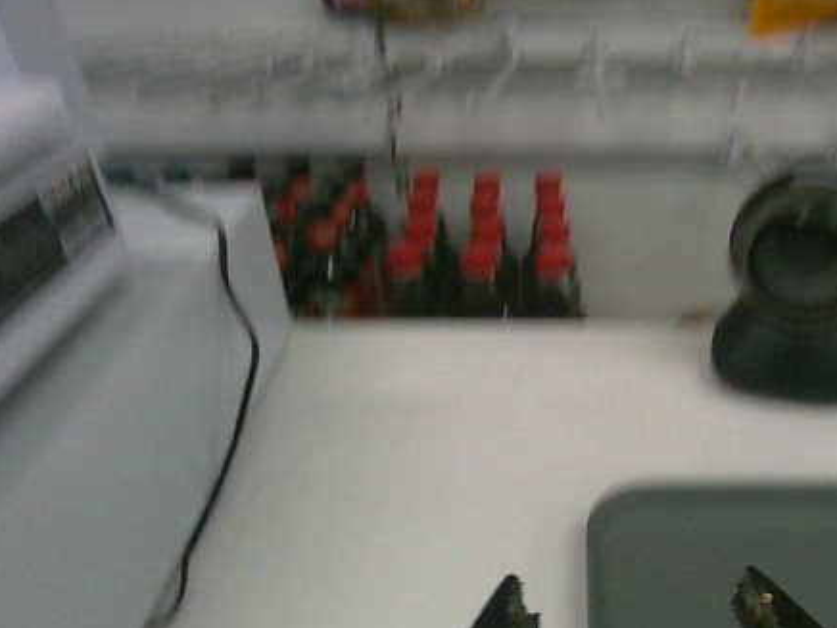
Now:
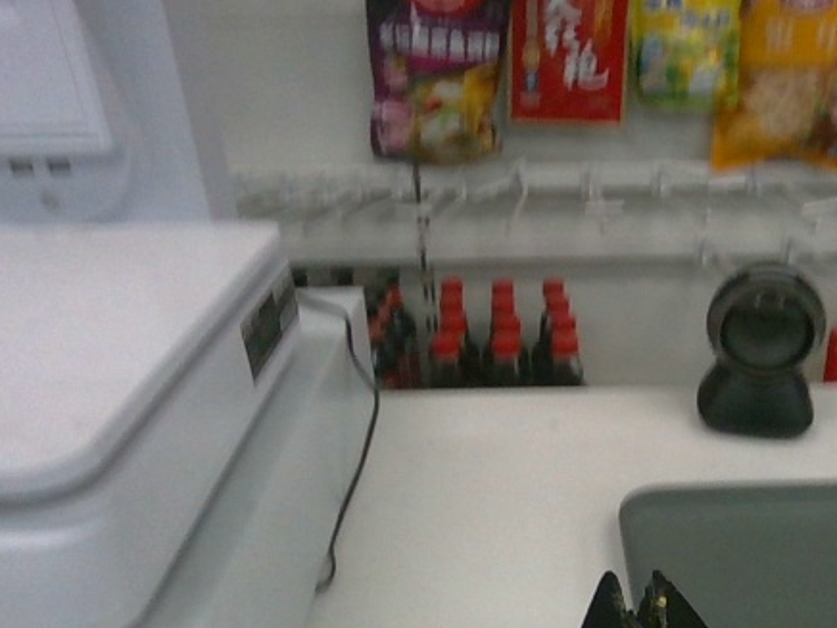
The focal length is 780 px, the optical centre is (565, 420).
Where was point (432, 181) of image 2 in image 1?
[400, 44]
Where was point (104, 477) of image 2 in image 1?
out of view
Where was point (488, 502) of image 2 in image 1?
[415, 491]
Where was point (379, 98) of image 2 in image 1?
out of view
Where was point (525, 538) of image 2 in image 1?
[457, 551]
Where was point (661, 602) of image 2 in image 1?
on the gripper
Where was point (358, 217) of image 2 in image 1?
[311, 91]
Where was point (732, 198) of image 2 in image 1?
[773, 75]
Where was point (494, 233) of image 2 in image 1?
[478, 114]
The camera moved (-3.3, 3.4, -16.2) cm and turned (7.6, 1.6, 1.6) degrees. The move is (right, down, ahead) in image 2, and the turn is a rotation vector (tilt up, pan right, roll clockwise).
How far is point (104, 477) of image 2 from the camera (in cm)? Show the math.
In image 1: out of view, so can't triangulate
Depth ~ 25.9 cm
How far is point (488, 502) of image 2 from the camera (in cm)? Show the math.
In image 1: (415, 491)
Lens distortion: small
Without the rotation = (415, 491) rotated by (-7.6, -1.6, -1.6) degrees = (392, 603)
Shift in y = 603 - 502 = 101 px
Pixels from centre = 603 - 420 = 183 px
Depth = (focal length * move down - pixels from centre * move ahead) / shift = (780 * 3.4 - 183 * (-16.2)) / 101 = (2652 - (-2964.6)) / 101 = 5616.6 / 101 = 55.6 cm
